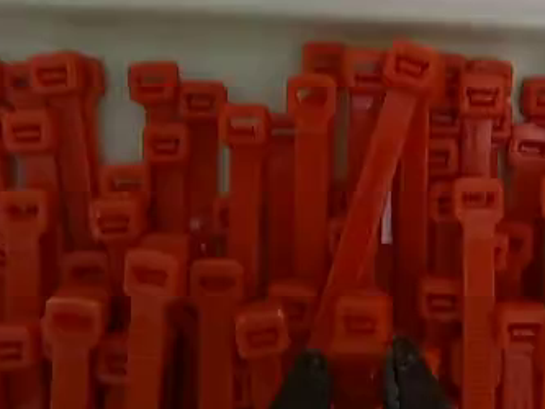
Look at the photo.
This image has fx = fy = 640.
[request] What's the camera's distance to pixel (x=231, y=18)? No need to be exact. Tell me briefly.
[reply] Along the camera's viewing axis, pixel (x=231, y=18) is 13 centimeters out.
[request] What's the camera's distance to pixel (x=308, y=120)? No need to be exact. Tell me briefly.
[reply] Along the camera's viewing axis, pixel (x=308, y=120) is 12 centimeters out.
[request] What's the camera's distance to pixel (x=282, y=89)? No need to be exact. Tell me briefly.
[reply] Along the camera's viewing axis, pixel (x=282, y=89) is 13 centimeters out.
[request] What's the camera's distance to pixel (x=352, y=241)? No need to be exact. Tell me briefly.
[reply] Along the camera's viewing axis, pixel (x=352, y=241) is 11 centimeters out.
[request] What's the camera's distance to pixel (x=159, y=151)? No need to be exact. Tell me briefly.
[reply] Along the camera's viewing axis, pixel (x=159, y=151) is 13 centimeters out.
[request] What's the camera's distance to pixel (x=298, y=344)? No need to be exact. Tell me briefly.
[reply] Along the camera's viewing axis, pixel (x=298, y=344) is 12 centimeters out.
